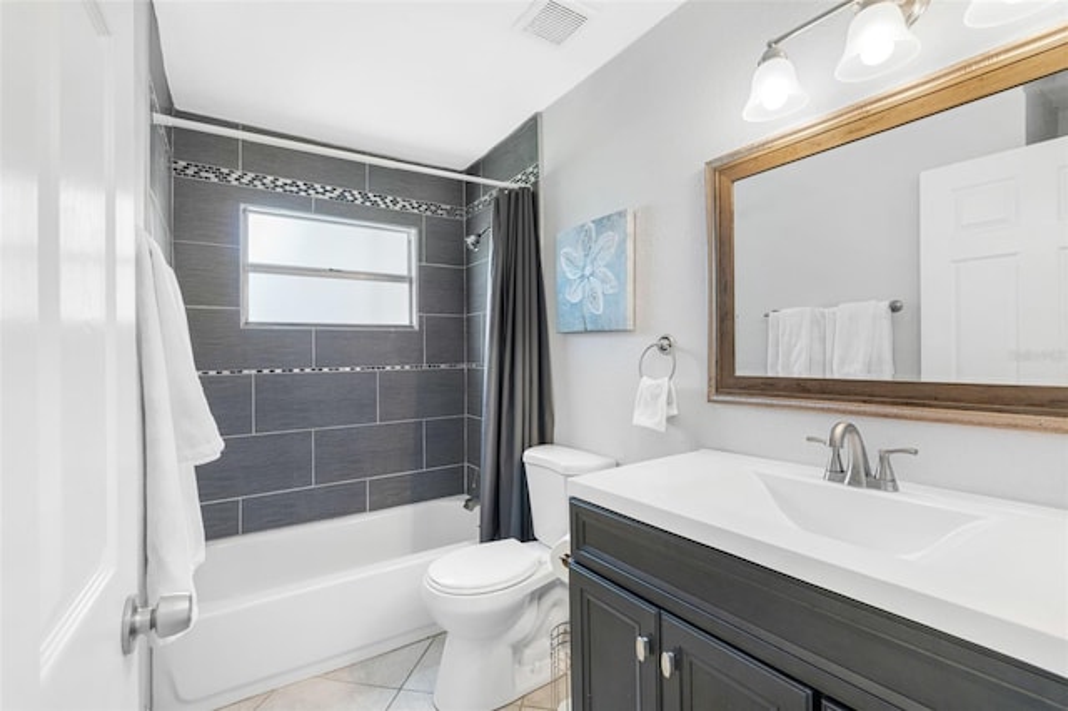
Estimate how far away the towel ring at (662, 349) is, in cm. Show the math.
Opposite edges: (668, 334), (668, 377)
Actual span ≈ 14.8 cm
Span in the image = 377 − 334 = 43 px
Focal length ≈ 500 px
Distance from the camera = focal length × actual span / span in the image = 500 × 14.8 / 43 = 172.1 cm
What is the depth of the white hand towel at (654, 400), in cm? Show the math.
Opposite edges: (654, 377), (654, 431)
Actual span ≈ 18.1 cm
Span in the image = 431 − 377 = 54 px
Distance from the camera = focal length × actual span / span in the image = 500 × 18.1 / 54 = 167.6 cm
